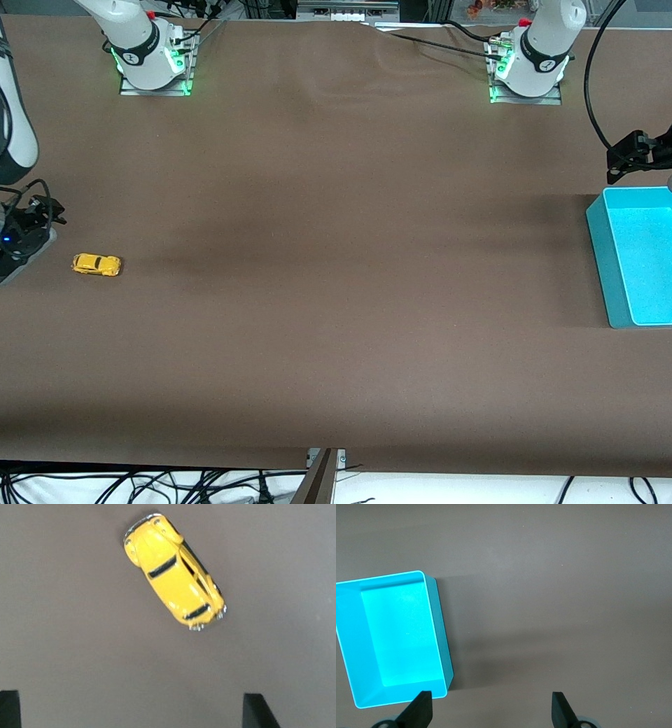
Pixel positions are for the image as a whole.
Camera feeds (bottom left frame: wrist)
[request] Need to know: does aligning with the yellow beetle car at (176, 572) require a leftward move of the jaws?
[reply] no
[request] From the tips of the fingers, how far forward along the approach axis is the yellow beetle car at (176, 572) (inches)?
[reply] 6.1
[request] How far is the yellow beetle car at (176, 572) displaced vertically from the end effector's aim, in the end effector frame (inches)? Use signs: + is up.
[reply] 1.3
